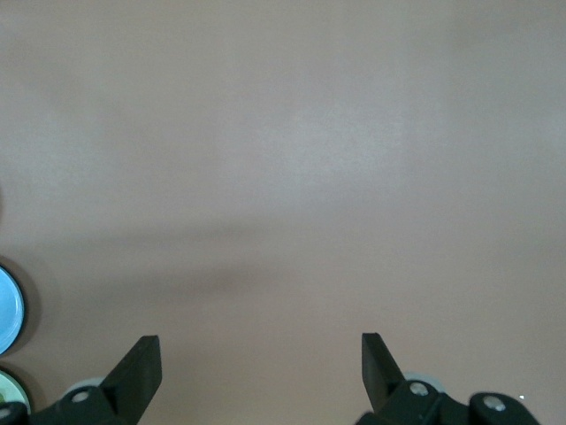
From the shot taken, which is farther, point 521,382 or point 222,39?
point 521,382

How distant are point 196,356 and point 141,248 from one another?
0.744 ft

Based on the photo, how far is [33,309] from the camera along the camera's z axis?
620 mm

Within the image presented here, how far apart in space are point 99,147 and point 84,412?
593 mm

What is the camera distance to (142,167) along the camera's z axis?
0.602 m

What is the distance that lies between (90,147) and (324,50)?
0.441 metres

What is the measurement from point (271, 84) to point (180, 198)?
25.6cm

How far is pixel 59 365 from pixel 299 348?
449 mm

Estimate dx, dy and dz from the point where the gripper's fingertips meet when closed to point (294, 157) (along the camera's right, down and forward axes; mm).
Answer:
(28, -160, 443)

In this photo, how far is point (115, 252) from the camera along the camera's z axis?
616mm

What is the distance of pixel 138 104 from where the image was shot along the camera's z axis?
1.941ft

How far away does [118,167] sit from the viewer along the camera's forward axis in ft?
1.972

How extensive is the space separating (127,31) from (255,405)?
715 mm

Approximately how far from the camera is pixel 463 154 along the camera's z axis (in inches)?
24.18

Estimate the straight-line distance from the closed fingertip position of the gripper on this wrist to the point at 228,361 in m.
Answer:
0.534

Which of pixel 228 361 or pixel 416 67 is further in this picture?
pixel 228 361

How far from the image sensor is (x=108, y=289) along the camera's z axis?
0.622m

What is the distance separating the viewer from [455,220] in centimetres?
62.6

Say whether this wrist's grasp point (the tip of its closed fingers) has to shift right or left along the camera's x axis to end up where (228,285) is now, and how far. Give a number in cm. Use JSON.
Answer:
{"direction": "left", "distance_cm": 9.3}

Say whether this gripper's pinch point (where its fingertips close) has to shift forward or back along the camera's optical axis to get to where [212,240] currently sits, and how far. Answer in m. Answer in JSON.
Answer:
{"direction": "forward", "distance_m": 0.454}

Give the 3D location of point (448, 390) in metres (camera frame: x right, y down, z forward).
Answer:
(0.318, 0.342, 0.658)

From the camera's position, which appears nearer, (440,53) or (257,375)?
(440,53)

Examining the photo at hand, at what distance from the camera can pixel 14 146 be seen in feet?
1.940

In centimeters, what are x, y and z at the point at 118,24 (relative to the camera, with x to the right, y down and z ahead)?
(-28.3, -32.3, 57.8)

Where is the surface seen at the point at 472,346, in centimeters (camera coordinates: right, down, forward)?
(36.0, 25.4, 65.1)
